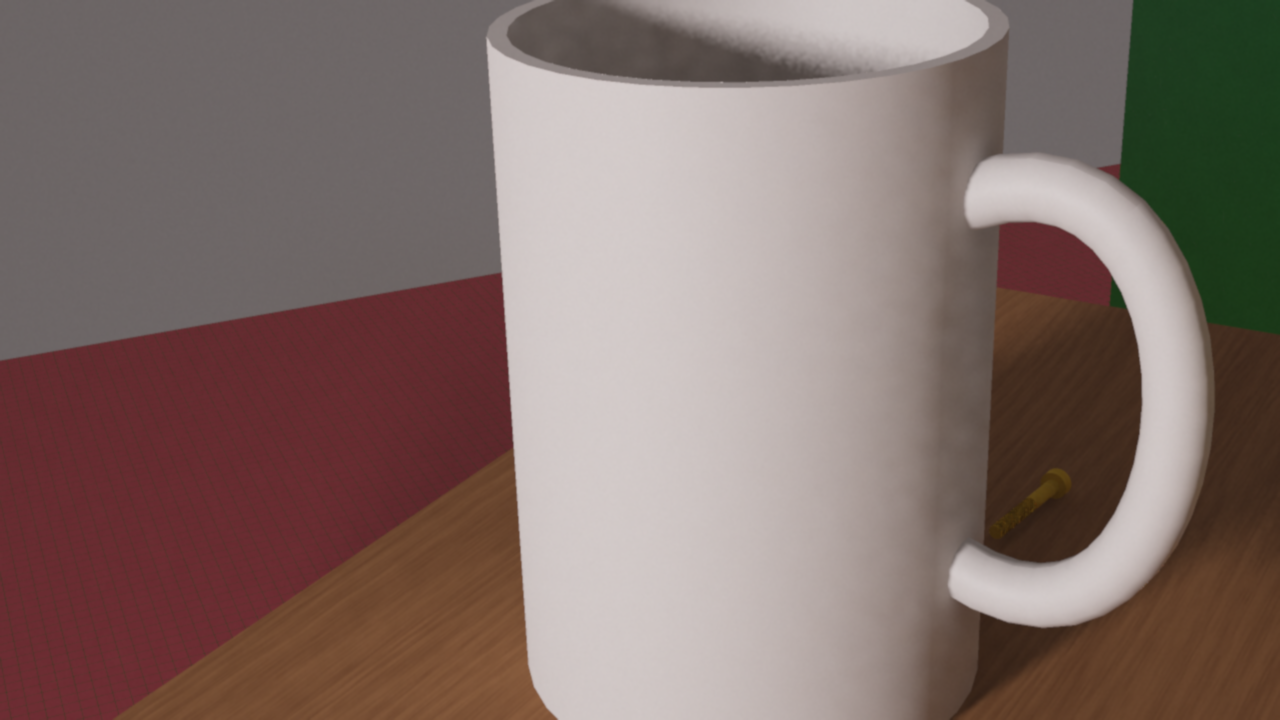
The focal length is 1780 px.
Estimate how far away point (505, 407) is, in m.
4.334
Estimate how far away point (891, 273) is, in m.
0.251
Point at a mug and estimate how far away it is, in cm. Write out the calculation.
Location: (792, 354)
Edge pixels: (508, 360), (1212, 360)
Span in the image = 1212 - 508 = 704 px
Physical span ≈ 10.6 cm
Depth = focal length × physical span / span in the image = 1780 × 10.6 / 704 = 26.8 cm
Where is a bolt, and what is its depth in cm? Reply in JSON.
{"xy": [1047, 490], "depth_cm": 35.8}
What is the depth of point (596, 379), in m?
0.262
